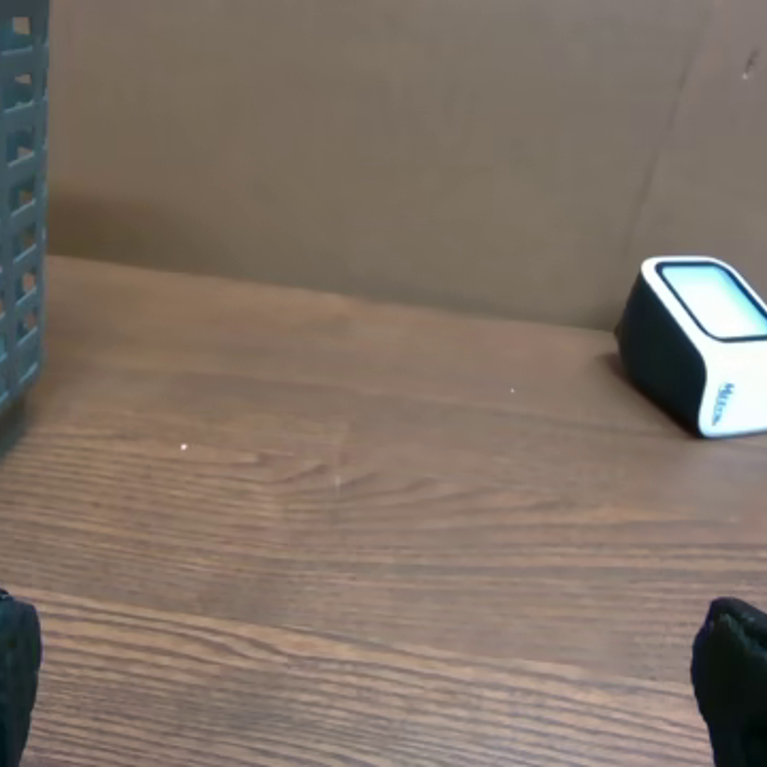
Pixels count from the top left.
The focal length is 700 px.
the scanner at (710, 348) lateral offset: right by 23.4 centimeters
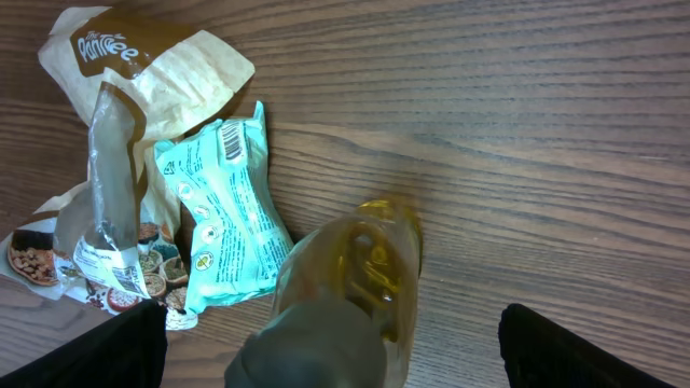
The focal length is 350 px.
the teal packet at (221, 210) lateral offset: left by 7.8 centimeters
